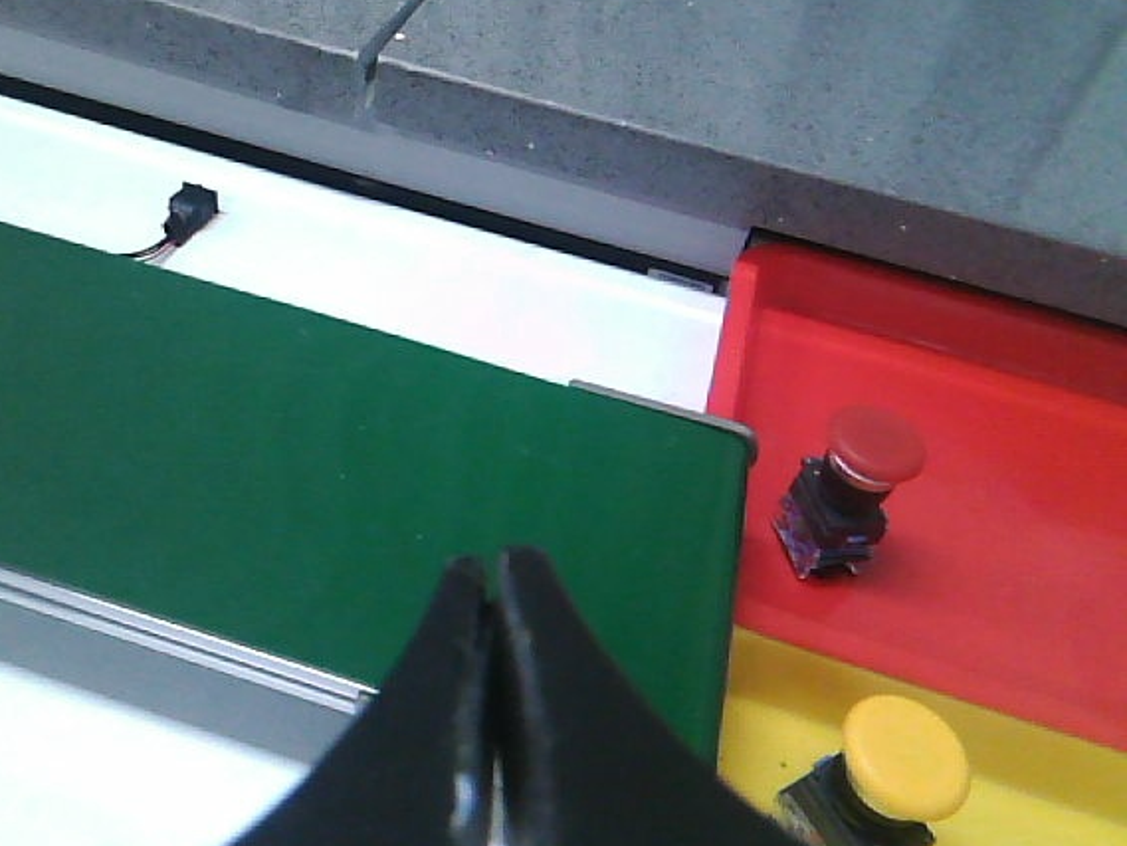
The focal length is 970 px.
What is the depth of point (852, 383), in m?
0.525
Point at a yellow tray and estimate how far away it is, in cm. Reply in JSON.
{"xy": [1050, 791], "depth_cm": 36.8}
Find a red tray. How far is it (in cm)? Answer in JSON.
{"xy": [989, 599], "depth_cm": 43.1}
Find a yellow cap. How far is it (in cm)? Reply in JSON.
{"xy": [904, 757], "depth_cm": 29.6}
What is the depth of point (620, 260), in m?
0.574
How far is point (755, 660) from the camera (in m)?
0.378
